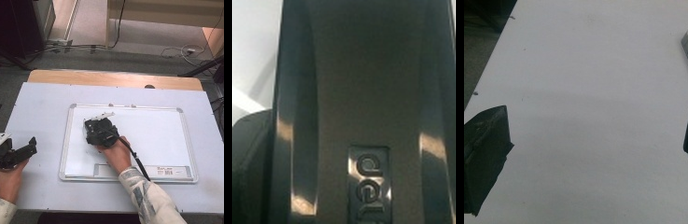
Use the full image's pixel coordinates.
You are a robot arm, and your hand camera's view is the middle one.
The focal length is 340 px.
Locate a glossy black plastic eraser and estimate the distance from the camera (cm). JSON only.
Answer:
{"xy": [368, 147], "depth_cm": 7.9}

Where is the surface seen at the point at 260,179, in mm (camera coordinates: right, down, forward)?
(-19, 16, 76)

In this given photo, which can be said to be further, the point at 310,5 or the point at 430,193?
the point at 310,5

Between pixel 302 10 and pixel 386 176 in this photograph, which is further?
pixel 302 10

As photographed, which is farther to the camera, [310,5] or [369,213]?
[310,5]

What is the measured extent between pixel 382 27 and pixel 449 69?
2.1cm

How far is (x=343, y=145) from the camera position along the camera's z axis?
0.260ft

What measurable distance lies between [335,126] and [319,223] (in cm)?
2.3

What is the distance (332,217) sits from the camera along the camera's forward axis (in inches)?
2.85

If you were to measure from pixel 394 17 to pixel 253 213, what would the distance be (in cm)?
6.3

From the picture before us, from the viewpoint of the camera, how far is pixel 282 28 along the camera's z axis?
0.10 meters

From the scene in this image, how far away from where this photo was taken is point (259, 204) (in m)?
0.07

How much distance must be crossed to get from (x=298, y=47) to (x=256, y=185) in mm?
39

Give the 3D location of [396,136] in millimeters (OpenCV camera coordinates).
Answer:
(12, 6, 80)

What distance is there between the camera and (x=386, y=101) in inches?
3.30

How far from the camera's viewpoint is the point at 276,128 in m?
0.08

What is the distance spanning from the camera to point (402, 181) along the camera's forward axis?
7.5 centimetres

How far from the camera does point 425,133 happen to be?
0.265ft
